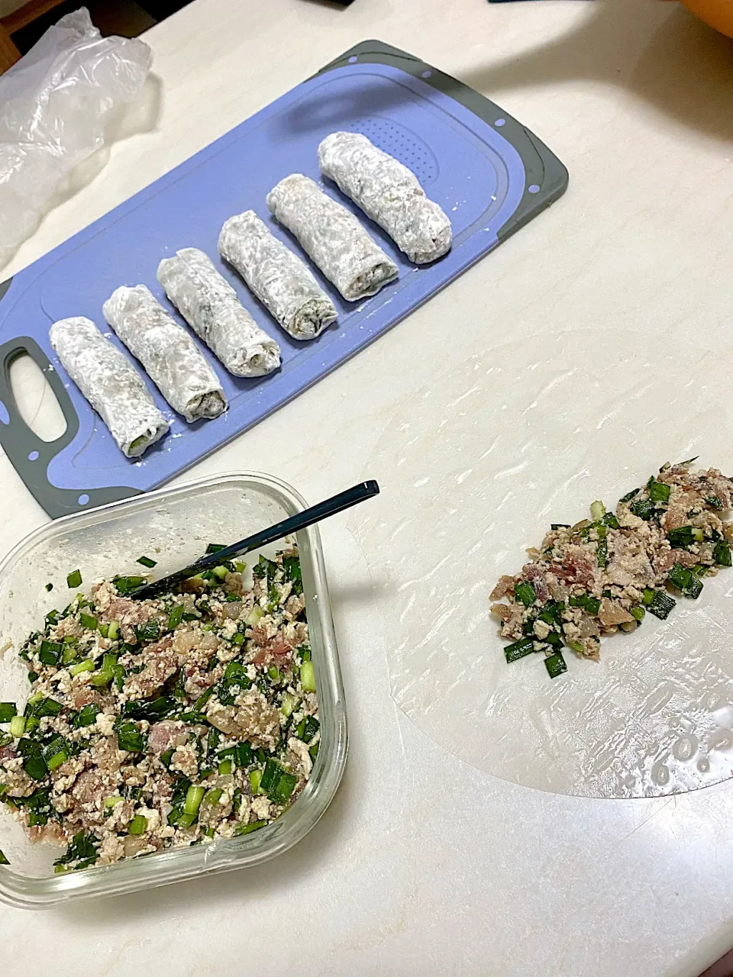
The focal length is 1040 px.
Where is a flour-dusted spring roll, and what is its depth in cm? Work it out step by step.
Location: (108, 384)
Opposite edges: (62, 318), (153, 443)
Apparent span = sqrt((153 - 62)**2 + (443 - 318)**2) = 155 px
Physical span ~ 10.0 cm
Depth = focal length * physical span / apparent span = 1040 * 10.0 / 155 = 67.1 cm
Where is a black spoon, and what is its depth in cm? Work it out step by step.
Location: (262, 537)
Opposite edges: (129, 596), (377, 485)
Apparent span = sqrt((377 - 129)**2 + (596 - 485)**2) = 272 px
Physical span ~ 14.3 cm
Depth = focal length * physical span / apparent span = 1040 * 14.3 / 272 = 54.7 cm
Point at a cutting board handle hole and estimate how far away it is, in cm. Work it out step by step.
Location: (35, 398)
Opposite edges: (17, 356), (55, 440)
Apparent span = sqrt((55 - 17)**2 + (440 - 356)**2) = 92 px
Physical span ~ 6.3 cm
Depth = focal length * physical span / apparent span = 1040 * 6.3 / 92 = 71.2 cm
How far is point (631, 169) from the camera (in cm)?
72.4
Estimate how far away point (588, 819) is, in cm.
54.0
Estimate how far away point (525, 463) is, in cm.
62.8
